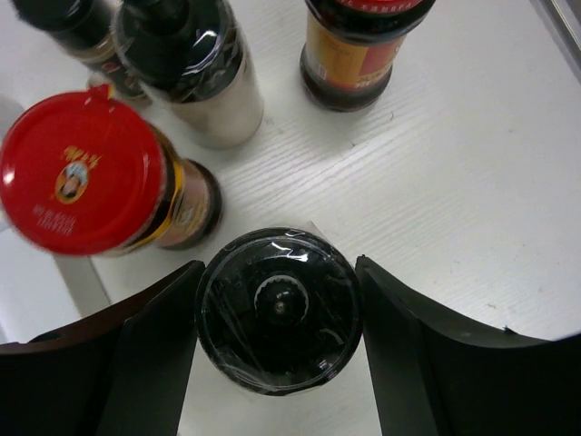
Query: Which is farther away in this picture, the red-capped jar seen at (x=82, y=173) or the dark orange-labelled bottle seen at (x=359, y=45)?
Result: dark orange-labelled bottle
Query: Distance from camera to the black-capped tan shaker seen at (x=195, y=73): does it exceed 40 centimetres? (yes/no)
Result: no
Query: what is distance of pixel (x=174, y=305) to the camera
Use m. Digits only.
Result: 0.110
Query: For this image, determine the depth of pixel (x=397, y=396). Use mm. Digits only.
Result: 92
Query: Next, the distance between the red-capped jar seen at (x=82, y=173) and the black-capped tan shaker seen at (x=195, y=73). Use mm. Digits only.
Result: 69
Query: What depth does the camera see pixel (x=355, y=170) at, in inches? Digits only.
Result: 10.7
